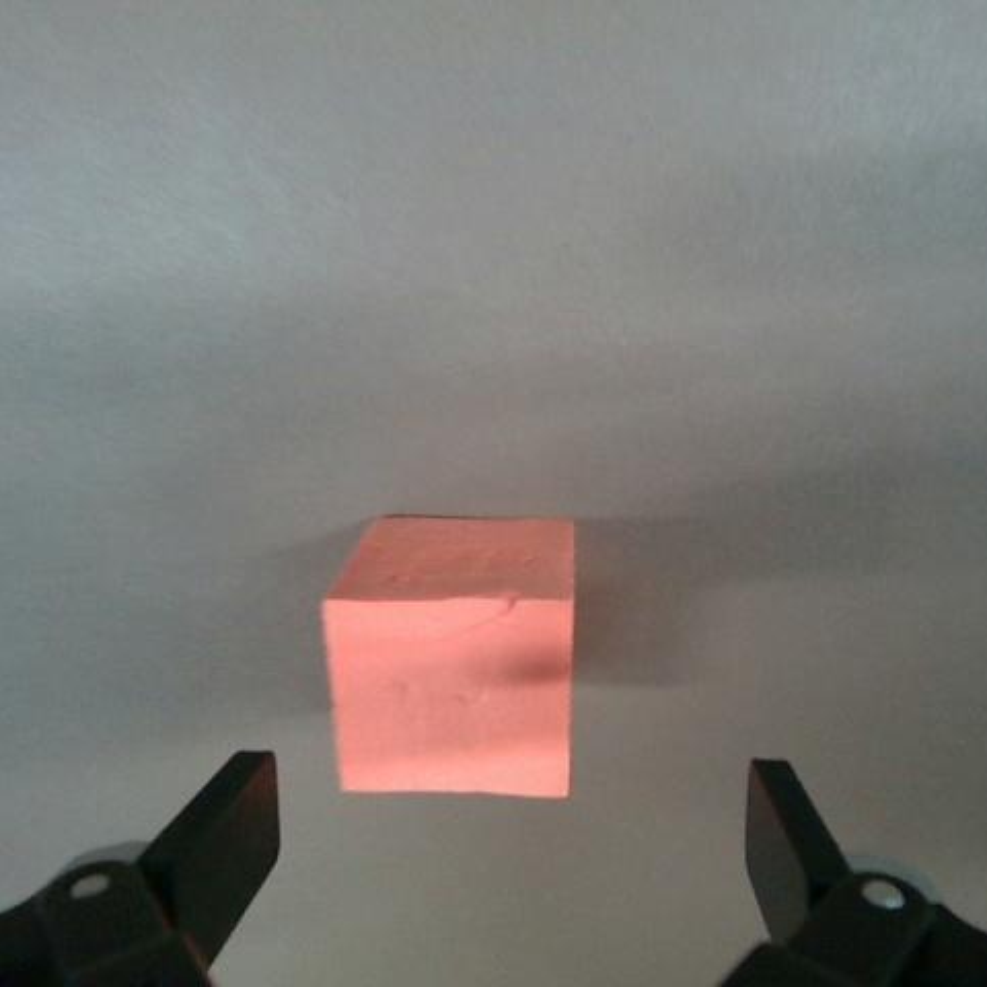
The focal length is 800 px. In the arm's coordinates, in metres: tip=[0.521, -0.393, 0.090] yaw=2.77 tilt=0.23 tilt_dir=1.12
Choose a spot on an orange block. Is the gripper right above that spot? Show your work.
Orange block: at (449, 611)
Where the gripper would land: (525, 697)
Offset right in the picture: about -0.018 m
Offset up in the picture: about 0.024 m
Picture right, in the arm's axes = (cos(yaw), sin(yaw)) = (cos(2.77), sin(2.77)) = (-0.932, 0.363)
Picture up, in the arm's axes = (-sin(yaw), cos(yaw)) = (-0.363, -0.932)
Move = offset right * picture right + offset up * picture up = -0.018 * (-0.932, 0.363) + 0.024 * (-0.363, -0.932) = (0.008, -0.029) m
New position = tip + move = (0.521, -0.393) + (0.008, -0.029) = (0.529, -0.422) m
Distance to move = sqrt(0.008^2 + (-0.029)^2) = 0.030 m
Lined up (within 0.02 m)? 0.030 >= 0.02, so no
